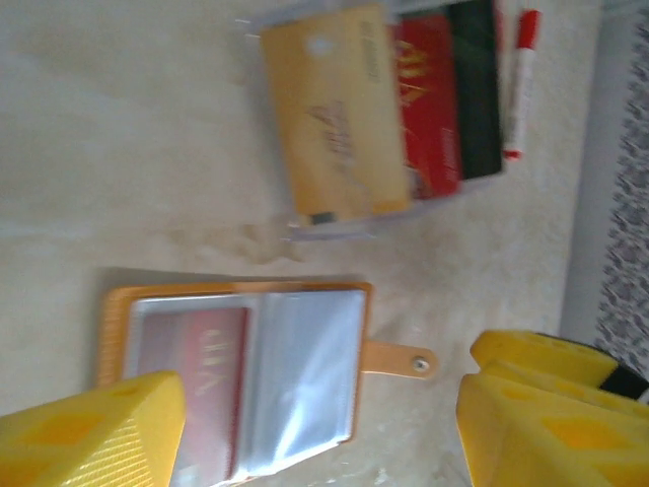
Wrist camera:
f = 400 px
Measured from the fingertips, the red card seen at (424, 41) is 17.0 cm away.
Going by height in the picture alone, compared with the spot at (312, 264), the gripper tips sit lower.
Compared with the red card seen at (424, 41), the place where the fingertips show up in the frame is lower.
